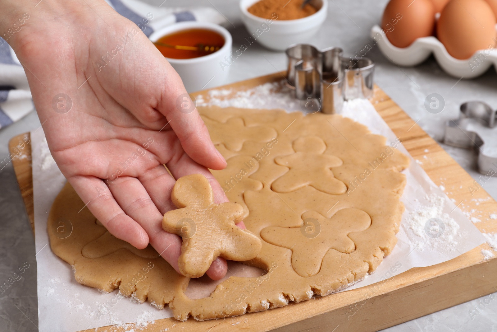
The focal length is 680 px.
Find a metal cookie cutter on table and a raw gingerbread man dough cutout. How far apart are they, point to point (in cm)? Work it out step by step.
Metal cookie cutter on table: at (327, 77), depth ≈ 61.4 cm
Raw gingerbread man dough cutout: at (318, 237), depth ≈ 47.4 cm
Offset in the image plane ≈ 13.1 cm
Depth offset = 61.4 - 47.4 = 14.0 cm
Straight-line distance = √(offset in the image plane² + depth offset²) = √(13.1² + 14.0²) = 19.2 cm
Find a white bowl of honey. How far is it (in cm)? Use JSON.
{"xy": [196, 52], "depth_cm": 63.4}
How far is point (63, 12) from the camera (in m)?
0.512
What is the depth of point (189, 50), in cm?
63.4
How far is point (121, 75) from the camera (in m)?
0.495
